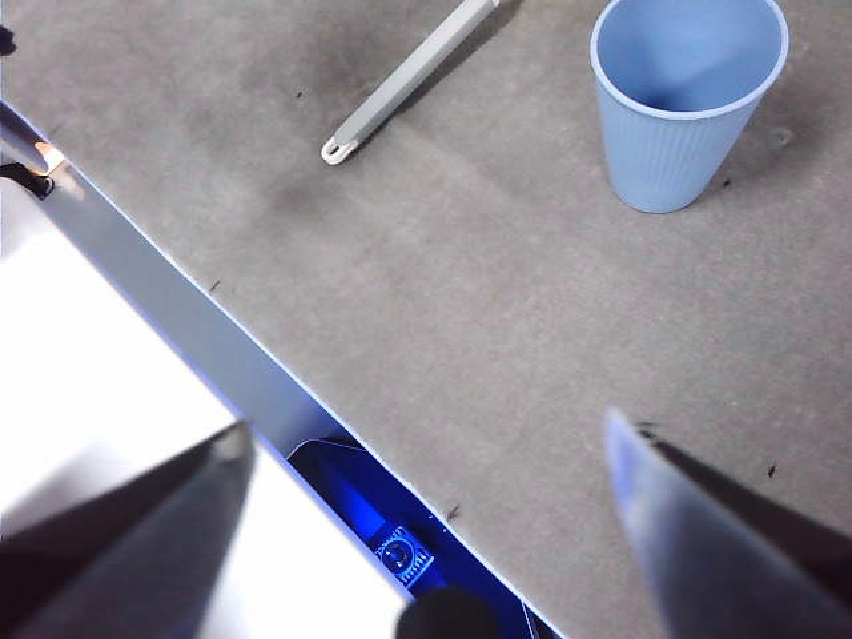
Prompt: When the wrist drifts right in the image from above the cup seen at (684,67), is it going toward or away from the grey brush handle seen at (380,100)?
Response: away from

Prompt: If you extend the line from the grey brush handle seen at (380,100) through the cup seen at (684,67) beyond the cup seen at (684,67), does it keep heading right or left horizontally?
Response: right

